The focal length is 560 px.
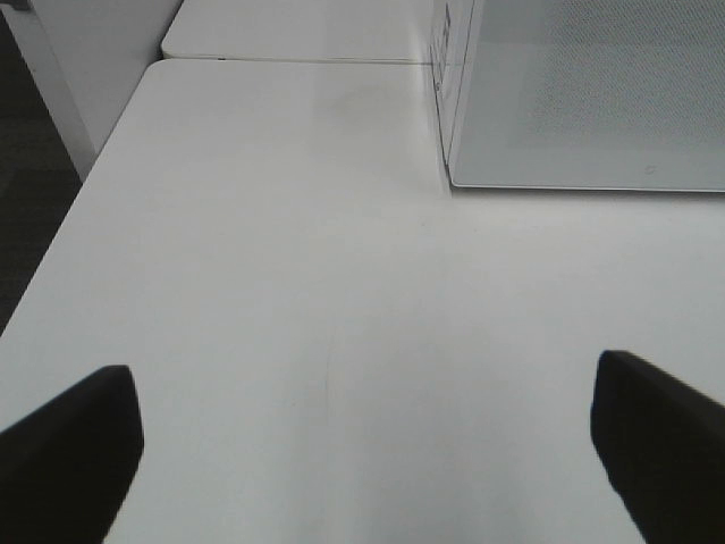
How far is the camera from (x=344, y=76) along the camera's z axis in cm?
68.3

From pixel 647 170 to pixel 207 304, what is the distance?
408mm

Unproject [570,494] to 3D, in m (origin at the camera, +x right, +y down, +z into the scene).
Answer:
(0.131, 0.140, 0.363)

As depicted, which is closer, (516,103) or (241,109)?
(516,103)

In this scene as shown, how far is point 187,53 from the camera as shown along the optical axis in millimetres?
713

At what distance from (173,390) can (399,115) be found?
38.8 centimetres

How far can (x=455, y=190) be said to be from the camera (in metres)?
0.548

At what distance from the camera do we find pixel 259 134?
605 millimetres

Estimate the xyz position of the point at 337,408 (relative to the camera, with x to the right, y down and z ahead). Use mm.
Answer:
(-18, 95, 398)

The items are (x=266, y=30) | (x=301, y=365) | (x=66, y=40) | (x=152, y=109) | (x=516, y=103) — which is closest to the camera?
(x=301, y=365)

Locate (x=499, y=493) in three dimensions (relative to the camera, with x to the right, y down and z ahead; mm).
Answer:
(87, 139, 363)

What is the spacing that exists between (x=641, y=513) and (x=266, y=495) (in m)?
0.293

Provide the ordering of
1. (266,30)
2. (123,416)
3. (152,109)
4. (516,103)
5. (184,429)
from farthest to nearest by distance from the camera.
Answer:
(266,30) → (152,109) → (516,103) → (184,429) → (123,416)

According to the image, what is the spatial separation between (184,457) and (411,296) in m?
0.206

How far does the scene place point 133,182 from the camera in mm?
552

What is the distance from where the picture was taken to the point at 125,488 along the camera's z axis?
0.382ft

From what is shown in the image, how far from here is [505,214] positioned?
20.76 inches

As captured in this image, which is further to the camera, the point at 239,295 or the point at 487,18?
the point at 239,295

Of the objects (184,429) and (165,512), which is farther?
(184,429)

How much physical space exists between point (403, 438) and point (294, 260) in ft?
0.598

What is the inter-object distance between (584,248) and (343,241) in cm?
21.5

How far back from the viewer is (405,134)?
1.991ft

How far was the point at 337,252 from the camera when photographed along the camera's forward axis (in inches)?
19.47
